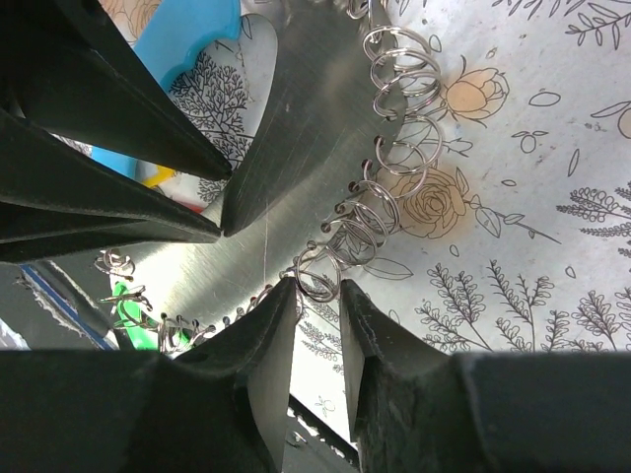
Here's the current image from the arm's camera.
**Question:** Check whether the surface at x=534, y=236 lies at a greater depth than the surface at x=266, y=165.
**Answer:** No.

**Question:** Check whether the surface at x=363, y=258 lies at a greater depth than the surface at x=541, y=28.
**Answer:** Yes.

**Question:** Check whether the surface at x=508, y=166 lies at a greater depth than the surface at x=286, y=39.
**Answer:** No.

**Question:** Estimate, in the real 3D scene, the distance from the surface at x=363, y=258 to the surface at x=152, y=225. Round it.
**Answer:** 8 cm.

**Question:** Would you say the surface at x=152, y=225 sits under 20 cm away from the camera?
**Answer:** Yes.

